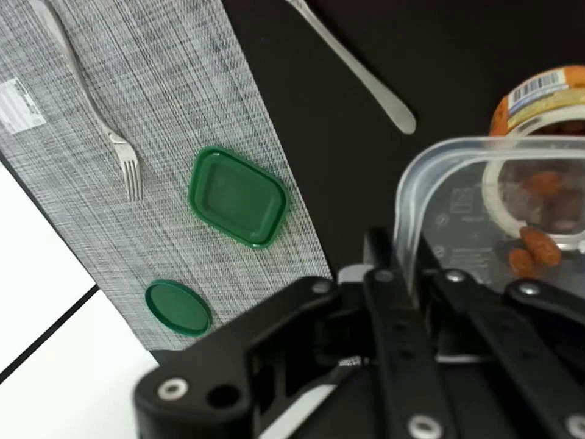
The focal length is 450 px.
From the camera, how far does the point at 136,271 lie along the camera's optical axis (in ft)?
1.74

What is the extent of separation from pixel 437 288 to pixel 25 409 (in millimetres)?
925

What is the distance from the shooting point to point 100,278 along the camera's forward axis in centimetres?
56.9

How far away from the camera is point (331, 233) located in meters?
0.39

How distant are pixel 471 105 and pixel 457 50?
0.04 m

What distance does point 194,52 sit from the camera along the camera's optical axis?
339 mm

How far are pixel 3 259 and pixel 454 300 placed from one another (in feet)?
3.45

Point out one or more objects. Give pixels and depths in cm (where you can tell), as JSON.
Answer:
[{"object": "clear square bowl", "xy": [473, 238]}, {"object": "placemat", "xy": [169, 243], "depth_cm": 48.1}]

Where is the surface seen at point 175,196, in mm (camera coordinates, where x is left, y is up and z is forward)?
(112, 22, 436)

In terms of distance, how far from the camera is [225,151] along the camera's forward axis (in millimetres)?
374

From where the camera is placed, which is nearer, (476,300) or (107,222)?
(476,300)

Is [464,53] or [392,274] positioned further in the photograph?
[464,53]

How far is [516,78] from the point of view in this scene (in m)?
0.27

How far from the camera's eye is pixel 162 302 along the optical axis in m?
0.54

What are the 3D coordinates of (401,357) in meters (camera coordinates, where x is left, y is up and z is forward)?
(-0.022, -0.028, 0.089)

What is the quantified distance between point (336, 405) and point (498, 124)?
22.2 centimetres

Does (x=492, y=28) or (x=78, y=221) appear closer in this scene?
(x=492, y=28)

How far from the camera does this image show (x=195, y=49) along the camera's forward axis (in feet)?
1.10
